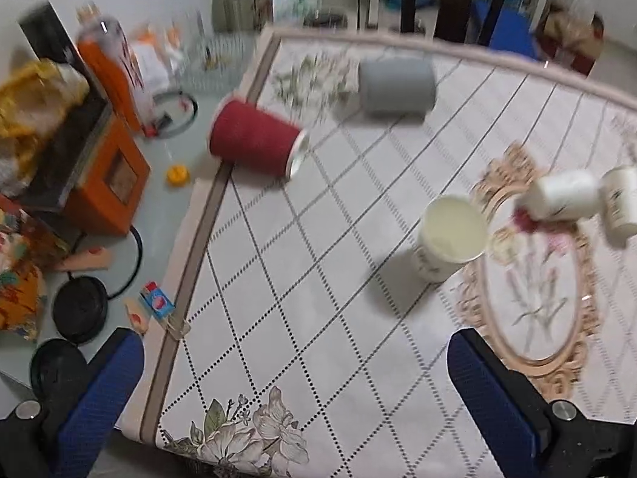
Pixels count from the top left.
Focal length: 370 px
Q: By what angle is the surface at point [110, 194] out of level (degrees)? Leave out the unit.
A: 90
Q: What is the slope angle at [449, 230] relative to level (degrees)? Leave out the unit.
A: 5
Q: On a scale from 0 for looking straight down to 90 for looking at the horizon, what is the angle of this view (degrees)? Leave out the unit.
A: 26
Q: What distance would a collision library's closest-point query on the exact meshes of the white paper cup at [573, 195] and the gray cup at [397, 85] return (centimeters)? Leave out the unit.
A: 17.7
